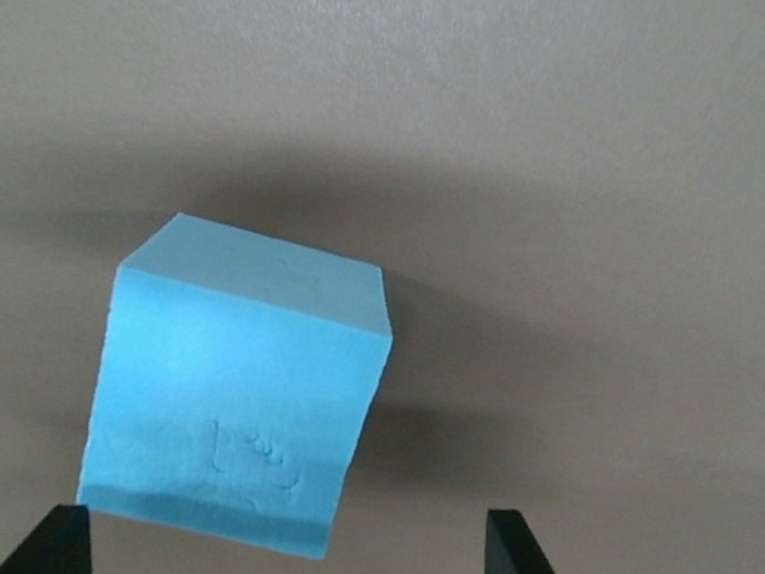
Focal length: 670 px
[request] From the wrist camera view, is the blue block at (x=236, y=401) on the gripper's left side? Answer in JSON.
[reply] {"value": true}
